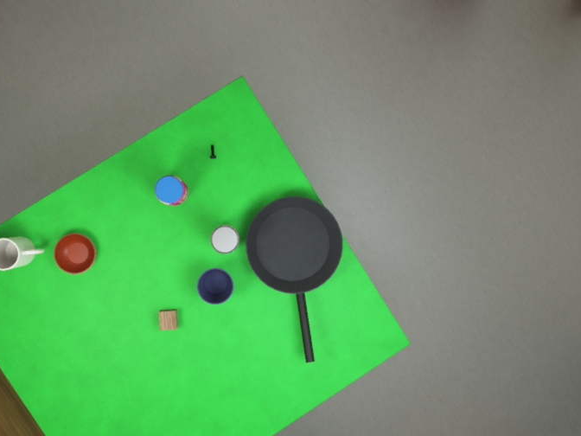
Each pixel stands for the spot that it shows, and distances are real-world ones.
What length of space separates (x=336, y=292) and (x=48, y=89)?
1.260m

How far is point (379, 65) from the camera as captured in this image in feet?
6.975

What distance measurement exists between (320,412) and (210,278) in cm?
91.3

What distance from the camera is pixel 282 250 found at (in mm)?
1469

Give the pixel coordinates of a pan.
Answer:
(295, 251)

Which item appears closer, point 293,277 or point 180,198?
point 180,198

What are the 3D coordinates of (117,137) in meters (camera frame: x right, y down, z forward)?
(-0.606, -0.280, 2.033)

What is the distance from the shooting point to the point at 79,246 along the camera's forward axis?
4.653 ft

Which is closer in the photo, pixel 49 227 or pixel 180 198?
pixel 180 198

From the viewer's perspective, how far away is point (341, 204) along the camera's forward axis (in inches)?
83.25

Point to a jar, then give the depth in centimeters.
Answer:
[171, 190], 130.6 centimeters

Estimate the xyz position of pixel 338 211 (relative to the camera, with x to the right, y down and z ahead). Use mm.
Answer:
(173, -23, 2114)

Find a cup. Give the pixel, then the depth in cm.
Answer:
(215, 285), 145.2 cm

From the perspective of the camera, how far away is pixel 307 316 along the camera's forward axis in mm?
1428

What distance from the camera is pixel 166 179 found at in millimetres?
1305

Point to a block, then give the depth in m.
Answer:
(168,319), 1.414 m

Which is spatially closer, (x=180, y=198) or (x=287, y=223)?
(x=180, y=198)

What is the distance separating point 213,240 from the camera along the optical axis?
1.334 metres

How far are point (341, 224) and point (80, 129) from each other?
979mm

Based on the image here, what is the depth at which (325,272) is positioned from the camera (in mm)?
1458

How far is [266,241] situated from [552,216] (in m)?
1.269
